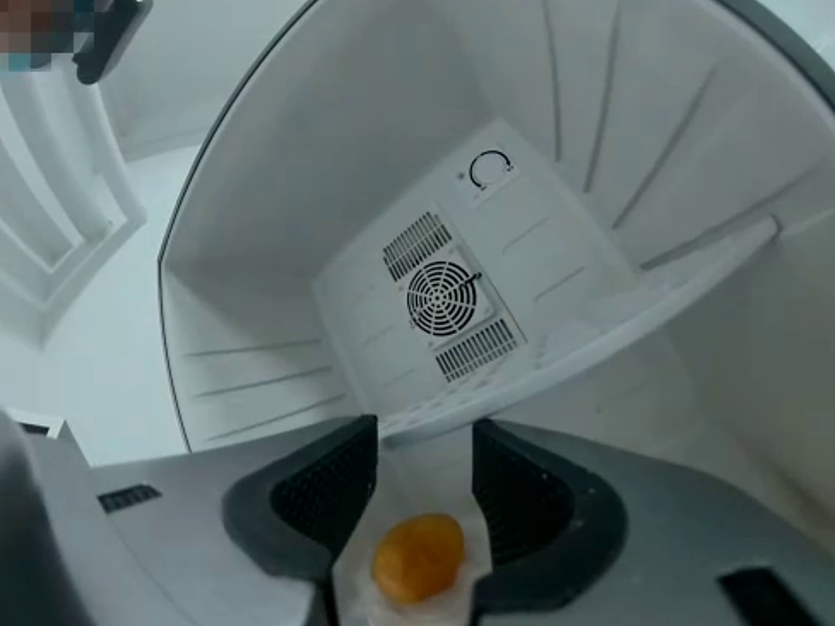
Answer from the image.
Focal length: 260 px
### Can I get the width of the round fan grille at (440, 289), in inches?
Something like 3 inches.

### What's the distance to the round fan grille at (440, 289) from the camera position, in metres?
The depth is 0.27 metres.

